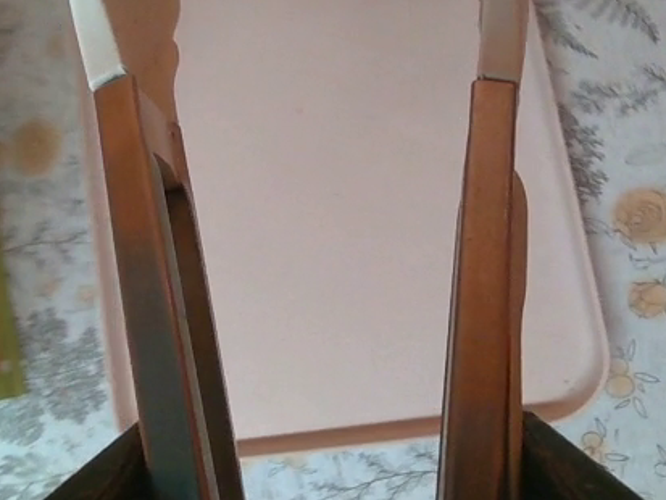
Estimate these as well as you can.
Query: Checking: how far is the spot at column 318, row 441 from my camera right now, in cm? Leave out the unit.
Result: 33.8
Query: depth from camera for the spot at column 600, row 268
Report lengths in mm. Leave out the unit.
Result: 309
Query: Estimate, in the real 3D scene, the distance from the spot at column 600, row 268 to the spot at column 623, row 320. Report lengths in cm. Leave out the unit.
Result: 2.7
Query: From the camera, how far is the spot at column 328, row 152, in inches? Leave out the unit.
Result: 13.7
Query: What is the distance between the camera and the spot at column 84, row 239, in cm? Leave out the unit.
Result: 38.8
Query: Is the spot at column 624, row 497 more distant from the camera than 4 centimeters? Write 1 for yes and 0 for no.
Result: 1
